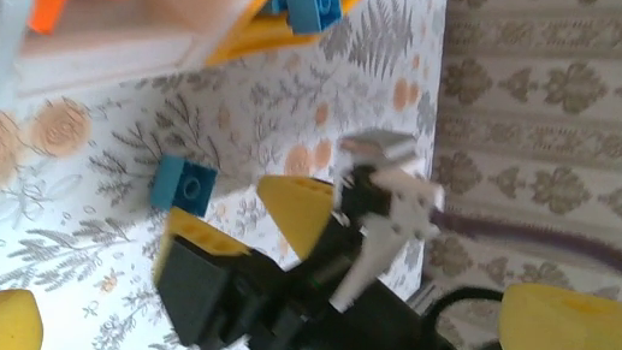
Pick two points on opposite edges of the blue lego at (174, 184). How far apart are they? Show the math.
Actual size ≈ 3.6 cm
Opposite edges: (155, 178), (210, 196)
Size in pixels = √((210 - 155)² + (196 - 178)²) = 58 px
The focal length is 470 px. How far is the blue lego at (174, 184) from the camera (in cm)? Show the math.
Depth = focal length · actual size / size in pixels = 470 · 3.6 / 58 = 29.2 cm
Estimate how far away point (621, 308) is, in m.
0.077
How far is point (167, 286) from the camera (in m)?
0.234
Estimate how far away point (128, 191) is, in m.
0.276
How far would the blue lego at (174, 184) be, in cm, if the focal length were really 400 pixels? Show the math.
Depth = focal length · actual size / size in pixels = 400 · 3.6 / 58 = 24.8 cm
